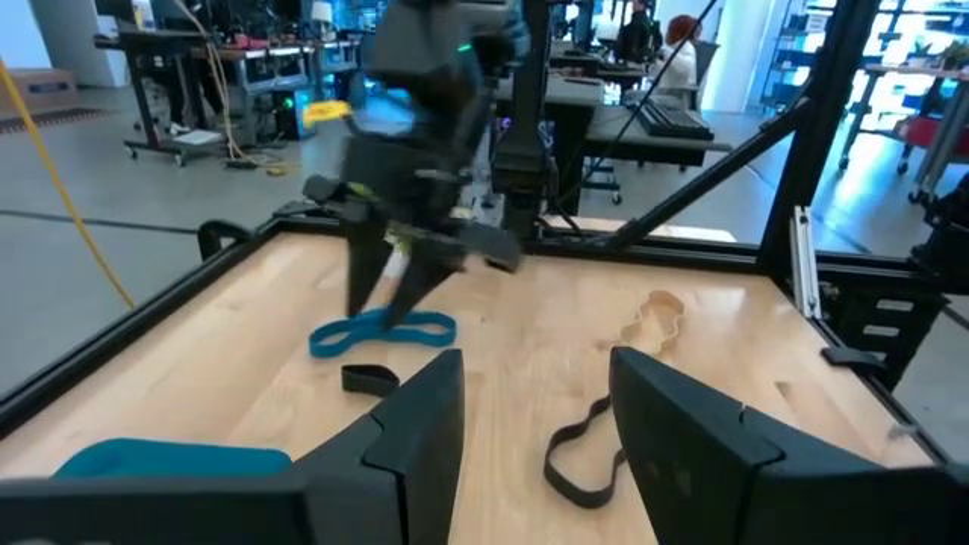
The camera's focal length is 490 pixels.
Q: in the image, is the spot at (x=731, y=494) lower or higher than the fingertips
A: Lower
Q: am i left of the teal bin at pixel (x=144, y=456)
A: Nope
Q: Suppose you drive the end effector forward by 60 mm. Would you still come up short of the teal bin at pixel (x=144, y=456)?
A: Yep
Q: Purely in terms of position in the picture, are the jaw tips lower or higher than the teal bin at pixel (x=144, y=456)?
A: Higher
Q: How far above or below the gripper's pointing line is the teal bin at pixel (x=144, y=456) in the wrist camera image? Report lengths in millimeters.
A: down: 140
